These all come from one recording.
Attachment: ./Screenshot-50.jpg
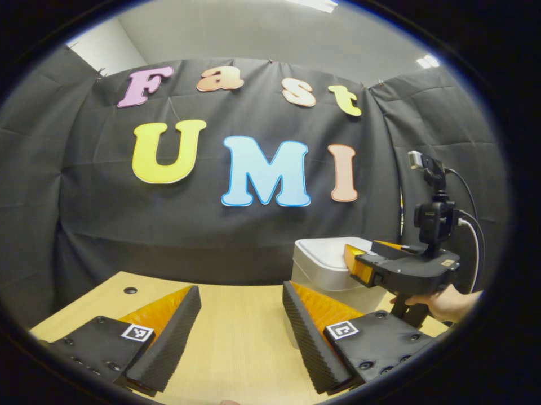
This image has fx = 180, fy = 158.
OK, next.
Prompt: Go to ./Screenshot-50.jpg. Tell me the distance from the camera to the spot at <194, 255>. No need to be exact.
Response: ~27 inches

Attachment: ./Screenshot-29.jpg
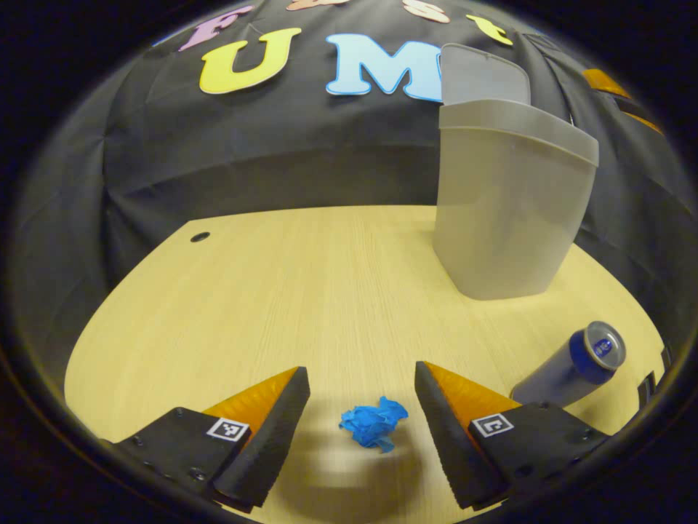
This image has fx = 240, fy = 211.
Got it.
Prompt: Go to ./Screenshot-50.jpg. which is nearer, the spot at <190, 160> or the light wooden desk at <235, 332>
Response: the light wooden desk at <235, 332>

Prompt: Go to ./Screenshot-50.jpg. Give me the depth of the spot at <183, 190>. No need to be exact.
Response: ~27 inches

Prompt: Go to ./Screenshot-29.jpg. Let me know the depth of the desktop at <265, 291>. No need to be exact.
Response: ~14 inches

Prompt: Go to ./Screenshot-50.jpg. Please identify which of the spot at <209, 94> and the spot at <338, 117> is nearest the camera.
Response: the spot at <209, 94>

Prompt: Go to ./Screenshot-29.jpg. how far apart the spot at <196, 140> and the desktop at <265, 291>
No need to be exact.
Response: ~25 inches

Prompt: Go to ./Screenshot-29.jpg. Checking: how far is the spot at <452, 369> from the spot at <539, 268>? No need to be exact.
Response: ~8 inches

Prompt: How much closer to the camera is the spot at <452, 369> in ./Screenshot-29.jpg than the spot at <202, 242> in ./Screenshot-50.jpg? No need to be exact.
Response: 19 inches

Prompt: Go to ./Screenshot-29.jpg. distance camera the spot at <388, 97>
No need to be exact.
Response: ~20 inches

